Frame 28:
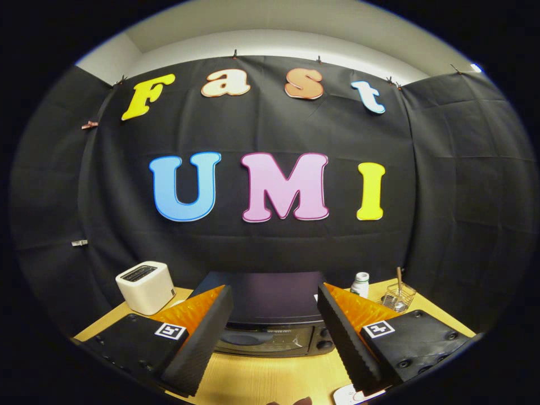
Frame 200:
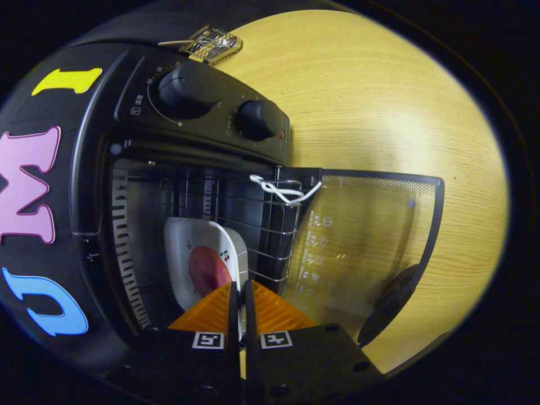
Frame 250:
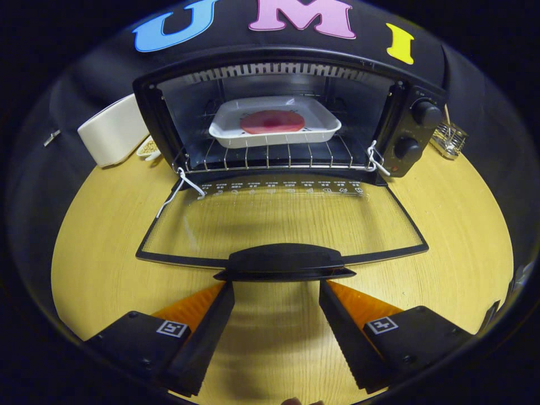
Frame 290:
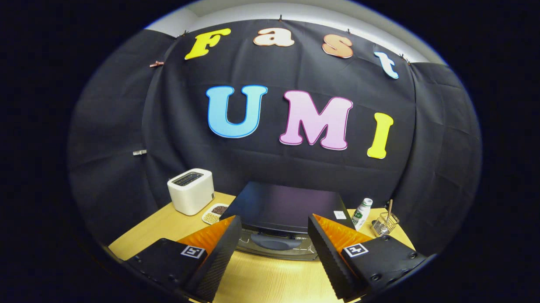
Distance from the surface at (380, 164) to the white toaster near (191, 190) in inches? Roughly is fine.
40 inches
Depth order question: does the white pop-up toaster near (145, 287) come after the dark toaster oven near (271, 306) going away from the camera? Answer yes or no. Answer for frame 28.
Yes
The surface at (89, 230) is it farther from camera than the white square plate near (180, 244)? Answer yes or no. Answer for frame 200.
No
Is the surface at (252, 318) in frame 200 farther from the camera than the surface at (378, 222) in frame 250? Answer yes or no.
No
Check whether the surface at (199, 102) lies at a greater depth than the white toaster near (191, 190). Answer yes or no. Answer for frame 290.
Yes
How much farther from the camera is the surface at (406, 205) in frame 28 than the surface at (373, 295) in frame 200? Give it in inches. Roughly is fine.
26 inches
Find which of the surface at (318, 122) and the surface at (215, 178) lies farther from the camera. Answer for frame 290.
The surface at (215, 178)
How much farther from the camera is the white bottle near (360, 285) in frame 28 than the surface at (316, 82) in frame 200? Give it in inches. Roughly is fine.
9 inches
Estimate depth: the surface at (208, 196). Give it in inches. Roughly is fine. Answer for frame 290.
23 inches
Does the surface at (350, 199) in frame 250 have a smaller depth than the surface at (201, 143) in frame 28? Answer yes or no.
Yes
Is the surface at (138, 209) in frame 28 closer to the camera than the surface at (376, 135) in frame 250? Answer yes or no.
No
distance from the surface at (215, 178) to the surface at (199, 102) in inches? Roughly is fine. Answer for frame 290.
21 inches
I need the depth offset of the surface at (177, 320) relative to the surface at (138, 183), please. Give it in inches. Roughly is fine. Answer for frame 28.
-25 inches
